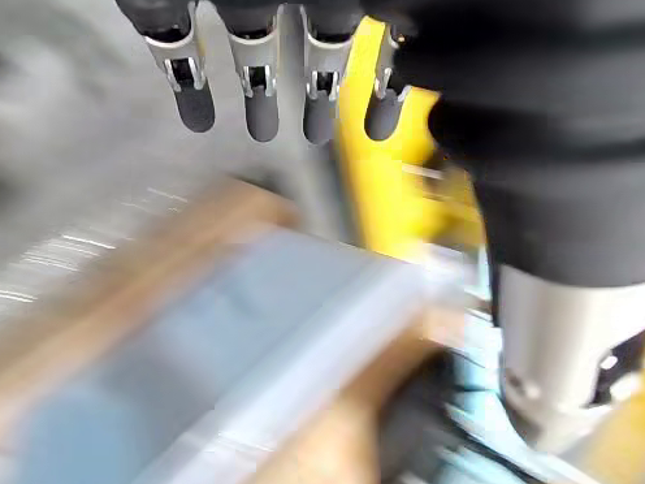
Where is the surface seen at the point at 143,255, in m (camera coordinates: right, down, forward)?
(-0.298, 0.022, 0.646)

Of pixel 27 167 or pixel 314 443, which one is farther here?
pixel 27 167

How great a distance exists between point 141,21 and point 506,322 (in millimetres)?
158

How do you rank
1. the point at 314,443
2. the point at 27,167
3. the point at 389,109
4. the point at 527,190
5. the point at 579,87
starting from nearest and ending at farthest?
the point at 579,87
the point at 527,190
the point at 389,109
the point at 314,443
the point at 27,167

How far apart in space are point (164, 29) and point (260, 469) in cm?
36.1

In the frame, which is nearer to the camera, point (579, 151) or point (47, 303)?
point (579, 151)

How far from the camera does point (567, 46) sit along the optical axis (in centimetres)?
6.0

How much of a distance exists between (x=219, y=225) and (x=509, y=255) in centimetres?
63.5

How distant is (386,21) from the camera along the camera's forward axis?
73 mm

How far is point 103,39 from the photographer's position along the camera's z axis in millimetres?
526

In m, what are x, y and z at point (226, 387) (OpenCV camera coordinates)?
(-0.107, 0.161, 0.439)

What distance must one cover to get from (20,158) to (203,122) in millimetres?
503

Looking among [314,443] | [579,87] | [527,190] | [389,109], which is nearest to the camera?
[579,87]

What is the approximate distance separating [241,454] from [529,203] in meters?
0.358

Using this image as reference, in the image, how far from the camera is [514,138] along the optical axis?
0.090 meters

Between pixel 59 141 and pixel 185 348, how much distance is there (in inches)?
13.06

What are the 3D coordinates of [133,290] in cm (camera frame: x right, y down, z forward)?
(-31.1, 8.0, 63.9)

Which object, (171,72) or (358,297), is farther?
(358,297)

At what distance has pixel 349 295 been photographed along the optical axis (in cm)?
47.9

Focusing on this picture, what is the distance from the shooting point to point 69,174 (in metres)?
0.546

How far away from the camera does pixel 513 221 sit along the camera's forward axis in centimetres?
11.4

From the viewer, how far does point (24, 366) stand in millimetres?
574

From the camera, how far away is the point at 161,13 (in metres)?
0.092
